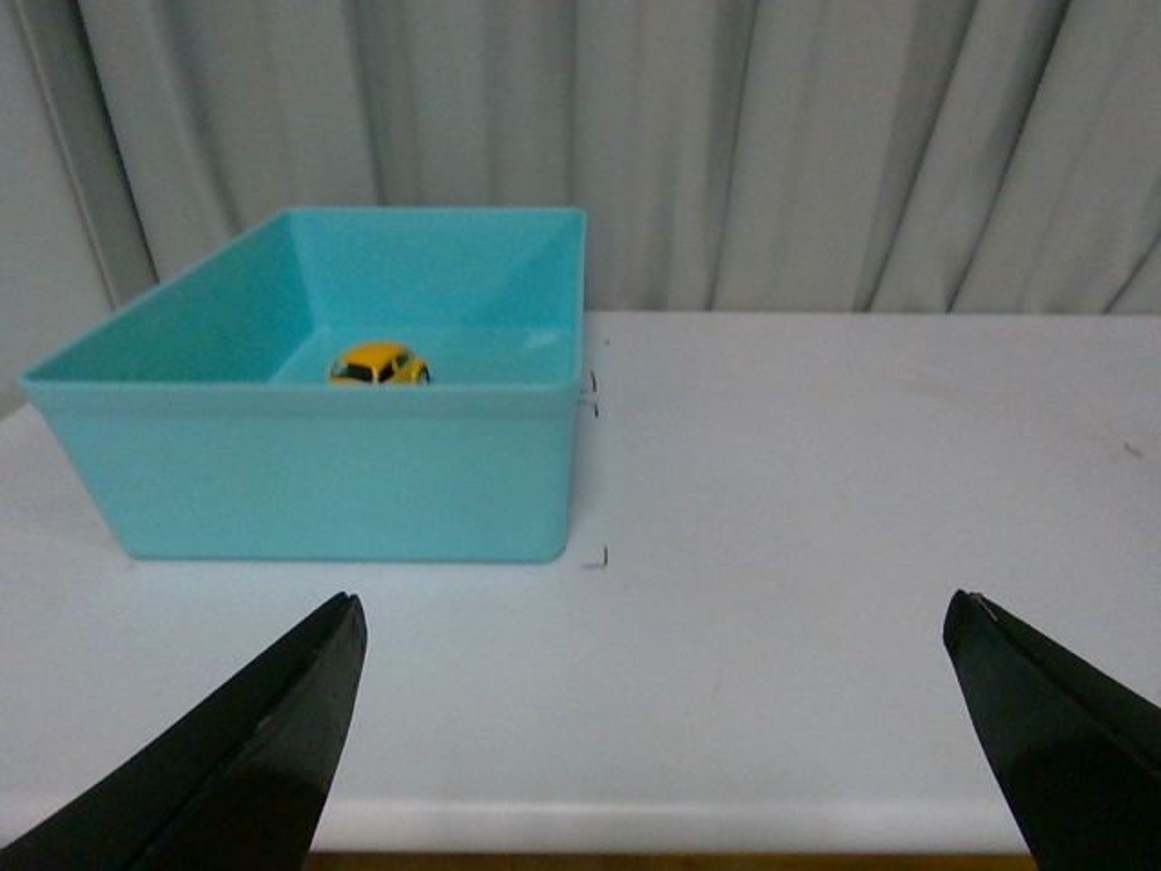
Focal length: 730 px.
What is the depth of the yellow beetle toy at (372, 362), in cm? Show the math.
Real size ≈ 6.2 cm
Edges: (334, 362), (425, 362)
Size in the image = 425 − 334 = 91 px
Distance = focal length × real size ÷ size in the image = 730 × 6.2 ÷ 91 = 49.7 cm
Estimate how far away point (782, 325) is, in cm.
65.1
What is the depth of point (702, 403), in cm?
54.5
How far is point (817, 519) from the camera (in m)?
0.414
